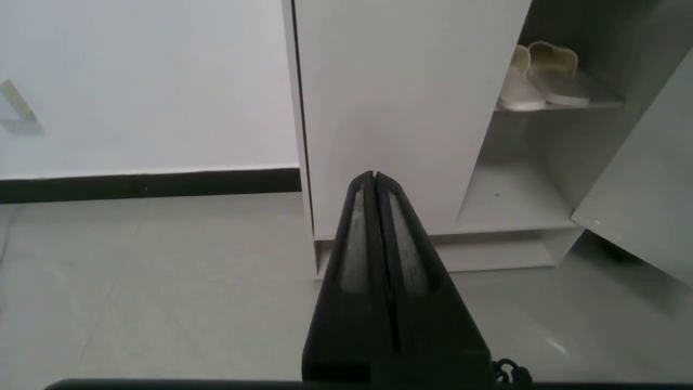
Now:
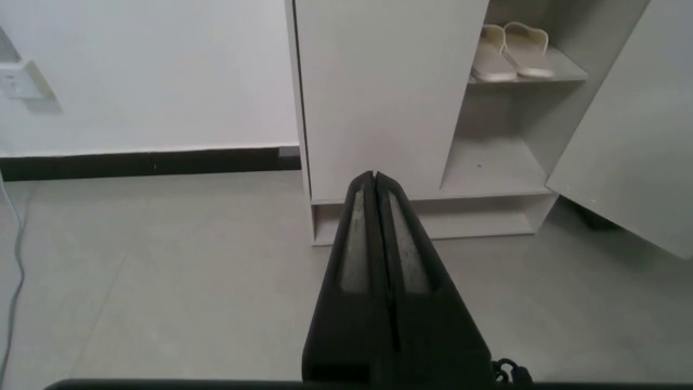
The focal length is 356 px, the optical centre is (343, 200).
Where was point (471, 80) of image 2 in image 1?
[497, 107]
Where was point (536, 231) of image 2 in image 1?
[557, 264]
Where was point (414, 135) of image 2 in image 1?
[429, 170]
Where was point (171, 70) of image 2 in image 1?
[162, 90]
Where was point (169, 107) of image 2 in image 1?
[160, 128]
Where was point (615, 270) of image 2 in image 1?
[645, 309]
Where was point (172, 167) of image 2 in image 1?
[165, 189]
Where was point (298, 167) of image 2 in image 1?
[299, 189]
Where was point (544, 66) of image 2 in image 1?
[574, 93]
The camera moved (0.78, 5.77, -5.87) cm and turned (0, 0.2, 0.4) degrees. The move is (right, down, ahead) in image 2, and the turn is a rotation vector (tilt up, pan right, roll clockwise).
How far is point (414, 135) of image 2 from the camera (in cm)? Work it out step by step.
Same point in image 1: (429, 170)
Lens distortion: small
Corrected for the turn = (429, 170) rotated by (0, -0.2, -0.4) degrees = (427, 169)
Disparity in y = 169 - 135 = 34 px
Pixels from centre = 169 - 200 = -31 px
Depth = (focal length × move down - pixels from centre × move ahead) / disparity = (356 × 5.77 - (-31) × (-5.87)) / 34 = (2054.12 - 181.97) / 34 = 1872.15 / 34 = 55.1 cm
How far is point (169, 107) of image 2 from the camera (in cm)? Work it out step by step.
Same point in image 1: (160, 128)
Lens distortion: small
Corrected for the turn = (160, 128) rotated by (0, -0.2, -0.4) degrees = (158, 129)
Disparity in y = 129 - 107 = 22 px
Pixels from centre = 129 - 200 = -71 px
Depth = (focal length × move down - pixels from centre × move ahead) / disparity = (356 × 5.77 - (-71) × (-5.87)) / 22 = (2054.12 - 416.77) / 22 = 1637.35 / 22 = 74.4 cm
